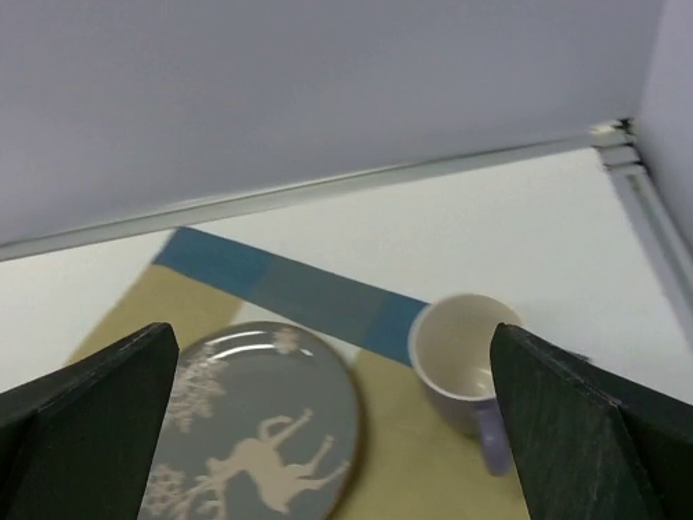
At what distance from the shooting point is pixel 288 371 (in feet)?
1.610

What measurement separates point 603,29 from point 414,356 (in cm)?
38.0

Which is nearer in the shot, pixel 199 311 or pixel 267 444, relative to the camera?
pixel 267 444

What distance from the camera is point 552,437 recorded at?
0.107 m

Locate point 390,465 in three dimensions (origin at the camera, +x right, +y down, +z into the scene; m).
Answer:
(0.035, 0.161, 0.428)

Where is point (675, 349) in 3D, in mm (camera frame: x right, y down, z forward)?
(260, 70, 434)

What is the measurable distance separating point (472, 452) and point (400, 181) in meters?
0.319

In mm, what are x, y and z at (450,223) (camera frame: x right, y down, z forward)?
(106, -38, 565)

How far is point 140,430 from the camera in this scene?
0.122m

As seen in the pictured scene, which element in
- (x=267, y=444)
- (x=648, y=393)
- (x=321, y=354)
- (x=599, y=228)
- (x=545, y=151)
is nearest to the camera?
(x=648, y=393)

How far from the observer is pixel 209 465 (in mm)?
457

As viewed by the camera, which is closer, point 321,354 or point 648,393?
point 648,393

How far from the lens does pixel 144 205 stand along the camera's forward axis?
0.694 metres

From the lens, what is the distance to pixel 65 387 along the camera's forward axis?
0.095m

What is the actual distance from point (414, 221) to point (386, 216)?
32mm

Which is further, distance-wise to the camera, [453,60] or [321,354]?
[453,60]

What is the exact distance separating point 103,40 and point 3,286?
35.1 centimetres

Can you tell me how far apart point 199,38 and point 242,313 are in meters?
0.270

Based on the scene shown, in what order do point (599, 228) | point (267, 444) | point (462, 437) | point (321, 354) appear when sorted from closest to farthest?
point (462, 437) → point (267, 444) → point (321, 354) → point (599, 228)

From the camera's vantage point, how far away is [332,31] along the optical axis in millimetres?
515

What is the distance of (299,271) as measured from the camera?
566 mm

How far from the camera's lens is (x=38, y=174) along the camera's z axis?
2.113ft

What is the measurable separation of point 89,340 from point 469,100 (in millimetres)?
483
